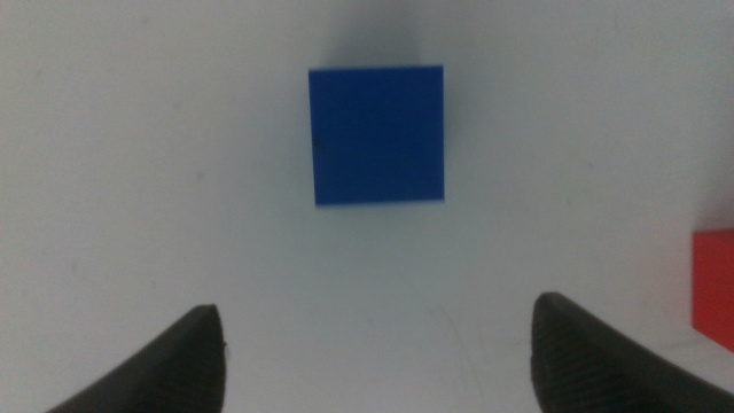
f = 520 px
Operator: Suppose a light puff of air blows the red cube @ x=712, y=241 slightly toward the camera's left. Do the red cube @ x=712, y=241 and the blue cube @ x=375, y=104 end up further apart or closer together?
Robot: Closer together
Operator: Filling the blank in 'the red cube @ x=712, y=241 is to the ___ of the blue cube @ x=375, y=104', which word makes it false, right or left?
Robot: Left
